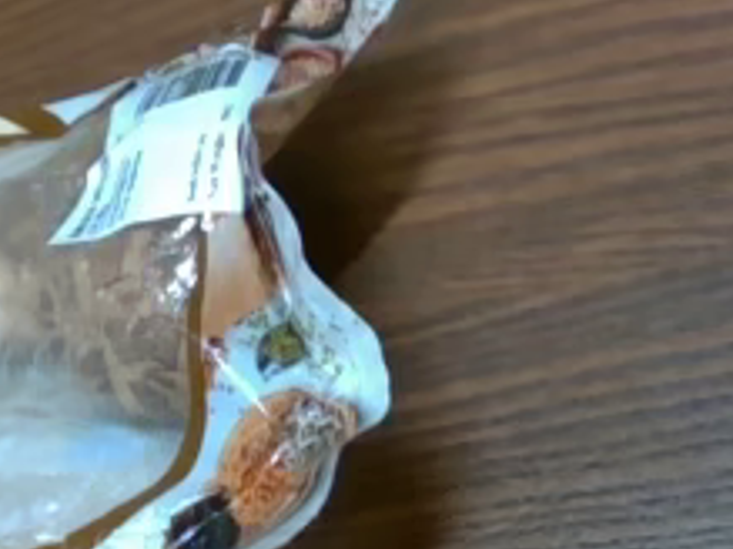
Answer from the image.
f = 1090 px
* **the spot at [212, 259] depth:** 18 cm
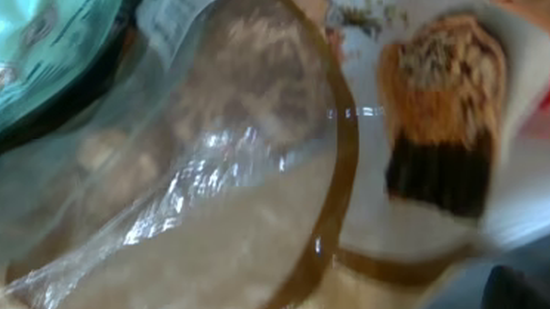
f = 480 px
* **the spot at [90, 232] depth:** 11 cm
